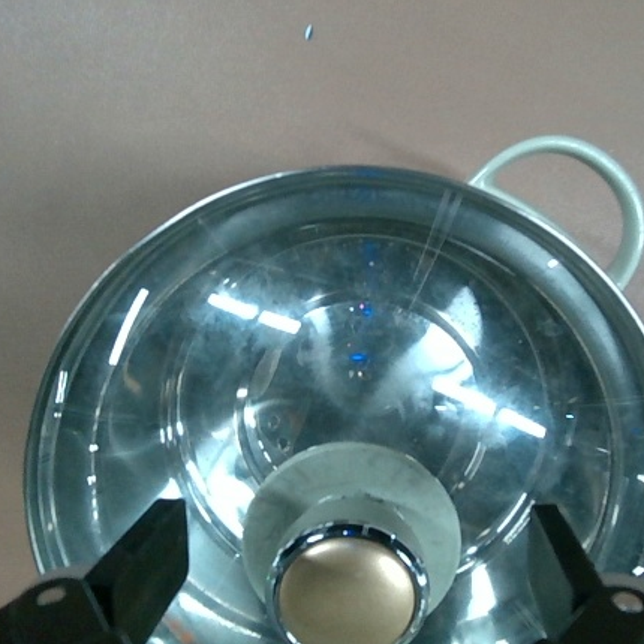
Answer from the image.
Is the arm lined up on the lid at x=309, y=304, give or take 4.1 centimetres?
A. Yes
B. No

B.

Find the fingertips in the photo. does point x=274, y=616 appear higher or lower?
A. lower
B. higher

A.

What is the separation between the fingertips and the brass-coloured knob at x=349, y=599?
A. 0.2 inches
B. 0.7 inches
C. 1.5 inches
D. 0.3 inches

B.

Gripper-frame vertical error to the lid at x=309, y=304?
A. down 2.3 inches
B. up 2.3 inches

B.

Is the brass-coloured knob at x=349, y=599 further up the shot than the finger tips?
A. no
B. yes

A.

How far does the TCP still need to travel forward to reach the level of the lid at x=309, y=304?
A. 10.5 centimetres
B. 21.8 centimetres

A.

